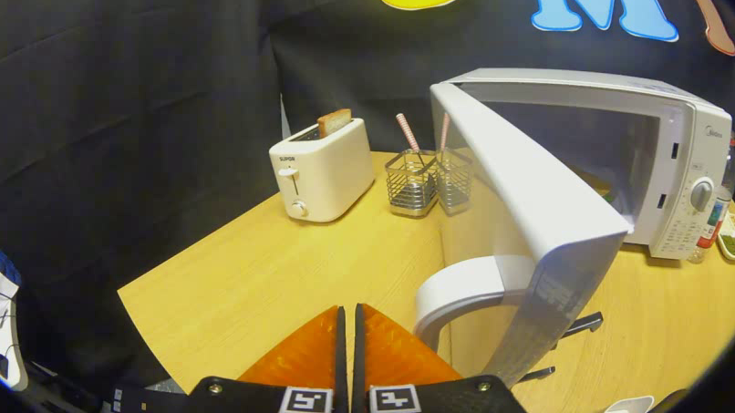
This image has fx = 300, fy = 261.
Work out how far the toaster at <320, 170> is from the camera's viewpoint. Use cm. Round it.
51 cm.
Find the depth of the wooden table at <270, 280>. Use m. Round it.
0.44 m.
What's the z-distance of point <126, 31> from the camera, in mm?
459 mm.
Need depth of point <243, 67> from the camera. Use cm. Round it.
80 cm.
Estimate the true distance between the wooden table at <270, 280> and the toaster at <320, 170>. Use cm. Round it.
23 cm.
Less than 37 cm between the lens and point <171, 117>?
No.
